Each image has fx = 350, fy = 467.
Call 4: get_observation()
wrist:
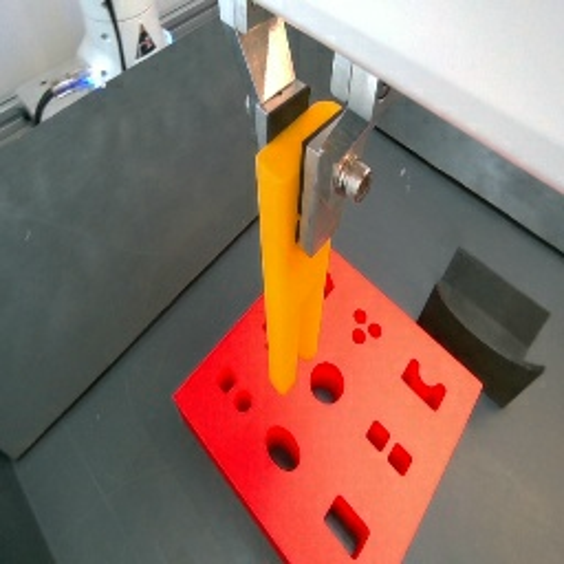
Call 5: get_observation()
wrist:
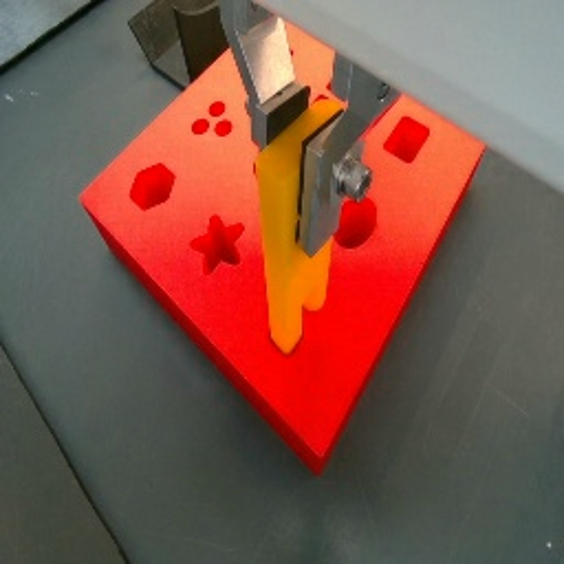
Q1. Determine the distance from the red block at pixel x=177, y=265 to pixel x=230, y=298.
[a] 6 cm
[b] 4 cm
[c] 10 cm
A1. b

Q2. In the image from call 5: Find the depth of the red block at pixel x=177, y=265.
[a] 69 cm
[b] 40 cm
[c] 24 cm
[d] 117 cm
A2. c

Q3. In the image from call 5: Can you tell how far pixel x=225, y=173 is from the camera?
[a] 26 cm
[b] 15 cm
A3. a

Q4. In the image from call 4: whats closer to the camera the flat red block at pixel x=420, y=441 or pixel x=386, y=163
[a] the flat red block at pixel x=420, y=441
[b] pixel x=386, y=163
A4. a

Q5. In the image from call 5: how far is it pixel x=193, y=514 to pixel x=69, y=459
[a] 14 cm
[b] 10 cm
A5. b

